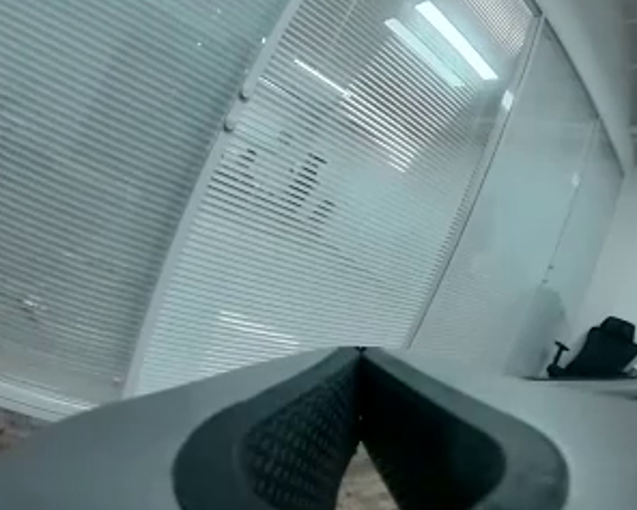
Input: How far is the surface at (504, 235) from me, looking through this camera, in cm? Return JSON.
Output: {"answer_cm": 156.2}
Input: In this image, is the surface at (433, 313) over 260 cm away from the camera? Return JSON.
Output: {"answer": false}
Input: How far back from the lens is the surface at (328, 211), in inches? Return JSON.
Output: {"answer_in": 42.7}
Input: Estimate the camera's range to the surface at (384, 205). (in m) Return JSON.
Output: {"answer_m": 1.169}
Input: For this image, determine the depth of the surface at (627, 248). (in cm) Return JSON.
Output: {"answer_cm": 235.3}
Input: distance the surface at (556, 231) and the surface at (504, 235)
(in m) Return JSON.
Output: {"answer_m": 0.672}
